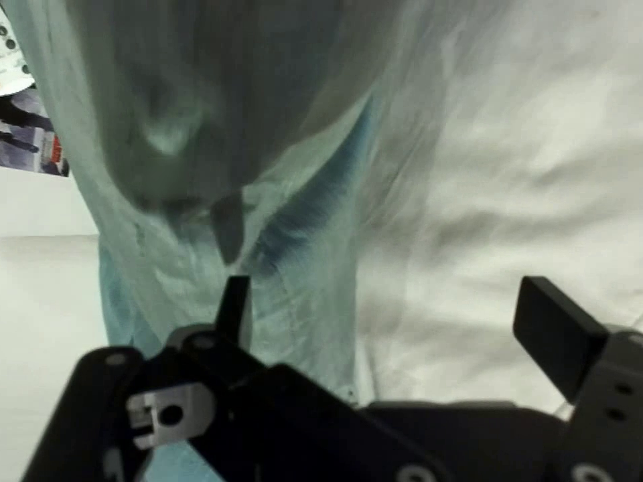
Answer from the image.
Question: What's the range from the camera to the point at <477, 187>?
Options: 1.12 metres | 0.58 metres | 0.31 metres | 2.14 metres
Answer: 0.31 metres

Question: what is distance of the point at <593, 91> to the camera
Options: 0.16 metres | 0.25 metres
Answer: 0.25 metres

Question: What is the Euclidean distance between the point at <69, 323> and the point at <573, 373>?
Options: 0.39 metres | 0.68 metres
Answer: 0.68 metres

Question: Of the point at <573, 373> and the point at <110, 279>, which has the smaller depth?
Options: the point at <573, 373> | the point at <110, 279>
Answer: the point at <573, 373>

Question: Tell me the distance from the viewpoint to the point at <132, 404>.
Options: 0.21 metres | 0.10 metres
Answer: 0.10 metres

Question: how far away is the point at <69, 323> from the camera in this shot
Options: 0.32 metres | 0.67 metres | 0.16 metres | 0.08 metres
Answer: 0.67 metres

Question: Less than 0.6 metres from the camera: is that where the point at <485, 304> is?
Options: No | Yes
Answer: Yes

